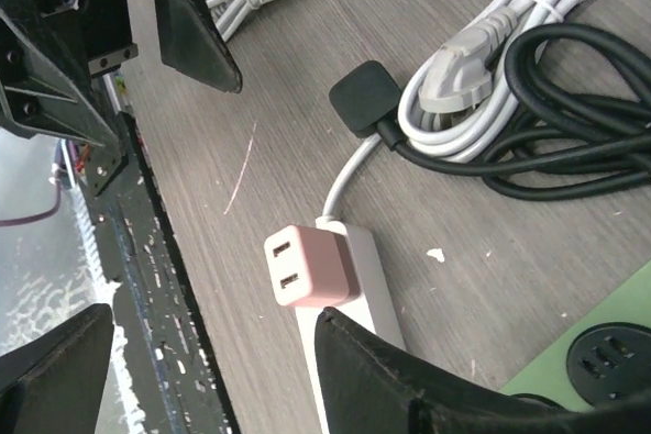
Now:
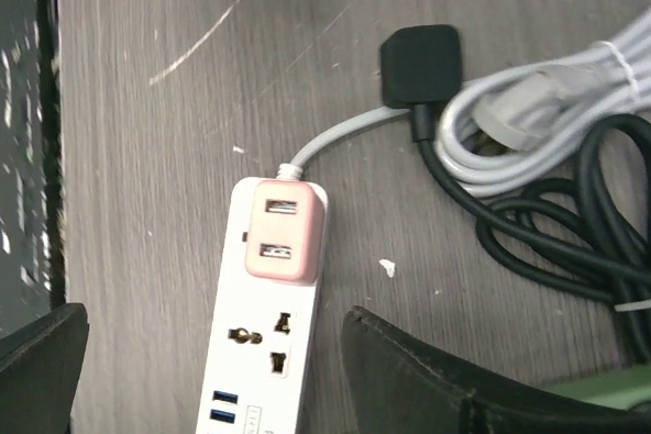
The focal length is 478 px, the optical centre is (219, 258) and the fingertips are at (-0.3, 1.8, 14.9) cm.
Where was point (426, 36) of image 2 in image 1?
[356, 78]
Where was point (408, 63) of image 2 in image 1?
[353, 102]
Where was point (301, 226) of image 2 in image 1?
[298, 254]
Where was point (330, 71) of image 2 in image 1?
[328, 137]
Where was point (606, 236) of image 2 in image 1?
[583, 126]
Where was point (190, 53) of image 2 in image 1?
[240, 181]
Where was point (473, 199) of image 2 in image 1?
[462, 165]
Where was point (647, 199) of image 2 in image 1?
[617, 72]
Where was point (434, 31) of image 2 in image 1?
[360, 71]
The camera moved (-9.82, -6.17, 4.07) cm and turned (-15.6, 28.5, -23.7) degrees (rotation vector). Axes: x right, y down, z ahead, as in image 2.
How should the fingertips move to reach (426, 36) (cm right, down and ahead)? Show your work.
Same point in image 1: (356, 78)
Lens distortion: small
With the camera's turn undone = (356, 78) rotated by (15.6, -28.5, 23.7) degrees = (216, -44)
Disparity in x = 216 - 426 = -210 px
Pixels from centre = 216 - 219 = -3 px
Depth = (focal length * move right - pixels from centre * move ahead) / disparity = (478 * (-9.82) - (-3) * 4.07) / (-210) = (-4693.96 - (-12.21)) / (-210) = -4681.75 / (-210) = 22.3 cm
Right of the camera ≈ 9.8 cm
Down from the camera ≈ -10.5 cm
From the fingertips = (right, down, depth) - fingertips = (9.8, -10.5, 22.3) - (-0.3, 1.8, 14.9) = (10.1, -12.3, 7.4) cm
Between the fingers? no
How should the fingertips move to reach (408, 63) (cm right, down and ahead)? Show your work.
Same point in image 1: (353, 102)
Lens distortion: small
With the camera's turn undone = (353, 102) rotated by (15.6, -28.5, 23.7) degrees = (202, -21)
Disparity in x = 202 - 408 = -206 px
Pixels from centre = 202 - 219 = -17 px
Depth = (focal length * move right - pixels from centre * move ahead) / disparity = (478 * (-9.82) - (-17) * 4.07) / (-206) = (-4693.96 - (-69.19)) / (-206) = -4624.77 / (-206) = 22.5 cm
Right of the camera ≈ 9.0 cm
Down from the camera ≈ -9.3 cm
From the fingertips = (right, down, depth) - fingertips = (9.0, -9.3, 22.5) - (-0.3, 1.8, 14.9) = (9.3, -11.1, 7.6) cm
Between the fingers? no
